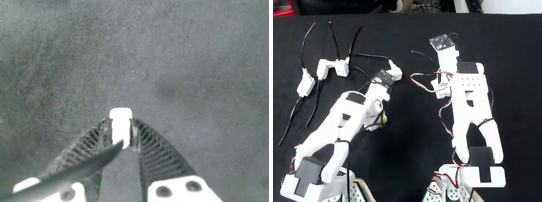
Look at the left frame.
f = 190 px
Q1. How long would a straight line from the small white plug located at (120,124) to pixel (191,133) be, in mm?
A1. 104 millimetres.

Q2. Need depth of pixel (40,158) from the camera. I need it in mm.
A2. 199 millimetres.

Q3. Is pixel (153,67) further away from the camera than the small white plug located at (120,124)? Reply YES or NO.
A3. YES.

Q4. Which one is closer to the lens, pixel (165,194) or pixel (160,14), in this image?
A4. Pixel (165,194).

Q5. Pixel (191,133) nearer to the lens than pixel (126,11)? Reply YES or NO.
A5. NO.

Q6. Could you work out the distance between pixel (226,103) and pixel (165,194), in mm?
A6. 145 millimetres.

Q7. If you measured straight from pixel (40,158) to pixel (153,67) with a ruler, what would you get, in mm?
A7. 148 millimetres.

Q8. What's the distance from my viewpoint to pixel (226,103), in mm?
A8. 191 millimetres.

